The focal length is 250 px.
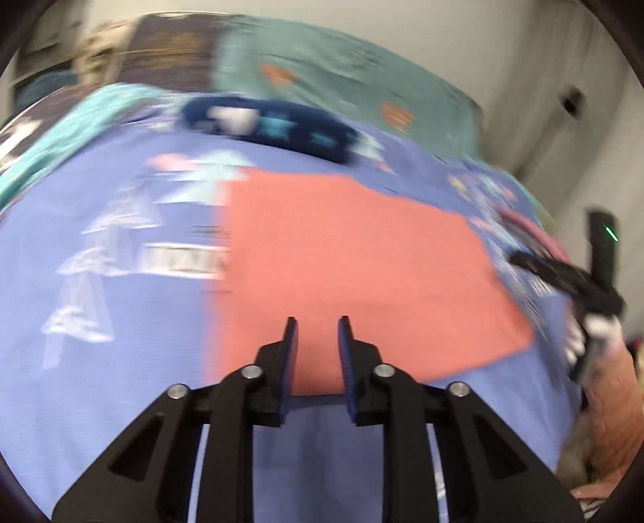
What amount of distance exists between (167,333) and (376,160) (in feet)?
2.155

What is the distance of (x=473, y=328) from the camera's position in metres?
0.236

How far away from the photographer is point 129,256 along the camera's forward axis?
6.89 inches

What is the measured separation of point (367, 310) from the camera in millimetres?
209

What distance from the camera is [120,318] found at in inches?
5.45

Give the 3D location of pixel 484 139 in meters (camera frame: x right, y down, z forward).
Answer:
(1.158, -0.856, 1.288)

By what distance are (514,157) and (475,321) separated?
1.514 meters

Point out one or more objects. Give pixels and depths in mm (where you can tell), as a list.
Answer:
- orange quilted sleeve (612, 410)
- coral-red garment (354, 265): 244 mm

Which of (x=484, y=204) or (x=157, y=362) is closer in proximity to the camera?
(x=157, y=362)

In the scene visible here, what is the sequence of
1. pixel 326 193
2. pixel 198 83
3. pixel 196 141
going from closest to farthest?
pixel 326 193 → pixel 196 141 → pixel 198 83

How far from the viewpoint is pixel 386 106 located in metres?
0.978

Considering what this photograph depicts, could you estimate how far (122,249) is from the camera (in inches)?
6.92

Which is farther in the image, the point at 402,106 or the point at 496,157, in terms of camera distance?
the point at 496,157

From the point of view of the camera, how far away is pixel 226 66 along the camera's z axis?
0.746 m

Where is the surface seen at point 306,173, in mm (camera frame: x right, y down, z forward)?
(-20, -135, 360)

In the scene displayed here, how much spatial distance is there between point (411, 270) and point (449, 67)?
1.540 meters

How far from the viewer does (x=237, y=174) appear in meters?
0.305

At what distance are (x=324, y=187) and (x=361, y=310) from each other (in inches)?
7.40
